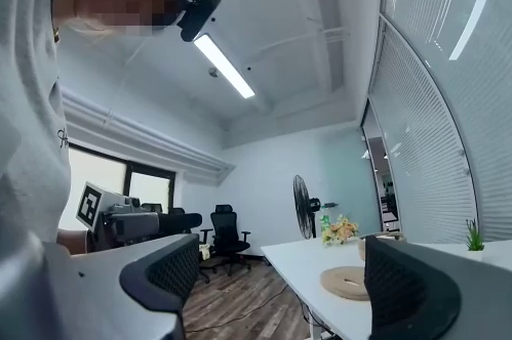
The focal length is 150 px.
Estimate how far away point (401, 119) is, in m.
1.107
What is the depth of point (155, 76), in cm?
206.5
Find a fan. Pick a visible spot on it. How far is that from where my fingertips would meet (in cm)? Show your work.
Where the fingertips would meet: pixel (267, 235), depth: about 10.7 cm
Fan: pixel (307, 207), depth: about 173.9 cm
Forward = object depth - fingertip depth = 173.9 - 10.7 = 163.2 cm
Right of the fingertips: about 35.2 cm
Down from the fingertips: about 46.4 cm
Distance = sqrt(forward^2 + right^2 + down^2) = sqrt(163.2^2 + 35.2^2 + 46.4^2) = 173.3 cm
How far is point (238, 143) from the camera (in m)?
3.463
